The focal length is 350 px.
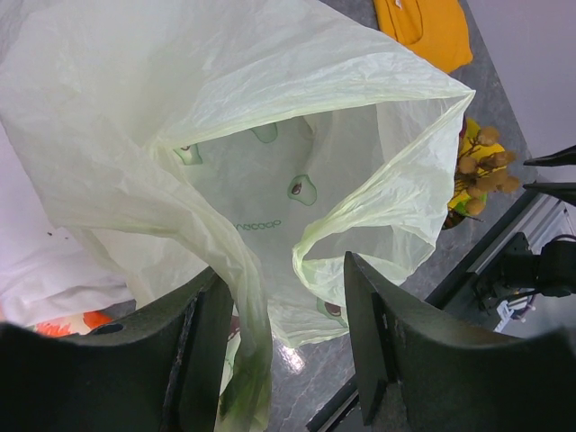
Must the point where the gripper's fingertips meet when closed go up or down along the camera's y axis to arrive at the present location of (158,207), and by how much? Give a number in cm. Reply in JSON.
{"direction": "up", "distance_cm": 2.2}

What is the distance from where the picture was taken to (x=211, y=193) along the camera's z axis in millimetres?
420

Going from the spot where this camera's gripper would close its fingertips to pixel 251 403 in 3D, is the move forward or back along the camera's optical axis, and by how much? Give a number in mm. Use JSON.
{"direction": "back", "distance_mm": 33}

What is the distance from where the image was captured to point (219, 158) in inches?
16.80

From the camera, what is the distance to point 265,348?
0.384 feet

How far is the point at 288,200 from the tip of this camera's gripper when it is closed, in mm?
317

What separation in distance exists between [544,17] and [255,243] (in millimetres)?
723

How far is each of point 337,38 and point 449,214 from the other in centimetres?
47.1

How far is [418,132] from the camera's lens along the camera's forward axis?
238 mm

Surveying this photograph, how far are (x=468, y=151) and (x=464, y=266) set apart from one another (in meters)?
0.225

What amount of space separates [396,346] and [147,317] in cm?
5.7

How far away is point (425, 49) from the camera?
0.615 metres

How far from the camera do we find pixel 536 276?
607mm

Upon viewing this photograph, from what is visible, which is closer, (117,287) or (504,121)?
(117,287)

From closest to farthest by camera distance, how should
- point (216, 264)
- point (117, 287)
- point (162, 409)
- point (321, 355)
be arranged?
point (162, 409) → point (216, 264) → point (117, 287) → point (321, 355)

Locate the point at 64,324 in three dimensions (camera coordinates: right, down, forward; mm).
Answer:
(-208, 98, 318)

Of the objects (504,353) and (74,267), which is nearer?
(504,353)

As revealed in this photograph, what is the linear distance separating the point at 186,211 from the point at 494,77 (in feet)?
2.778

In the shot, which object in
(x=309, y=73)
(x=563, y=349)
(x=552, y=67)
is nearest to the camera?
(x=563, y=349)

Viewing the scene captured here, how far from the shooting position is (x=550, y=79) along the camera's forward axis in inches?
28.36

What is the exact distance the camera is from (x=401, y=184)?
0.244 metres

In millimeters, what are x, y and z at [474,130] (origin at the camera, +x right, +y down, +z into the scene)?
(299, -144, 578)

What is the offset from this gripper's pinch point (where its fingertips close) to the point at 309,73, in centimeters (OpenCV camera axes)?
(1.0, -9.2, 2.9)

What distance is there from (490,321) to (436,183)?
52.2 centimetres

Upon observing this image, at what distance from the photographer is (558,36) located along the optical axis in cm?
67.8

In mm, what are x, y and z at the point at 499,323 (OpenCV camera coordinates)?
(388, 201, 659)

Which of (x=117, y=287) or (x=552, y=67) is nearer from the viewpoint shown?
(x=117, y=287)
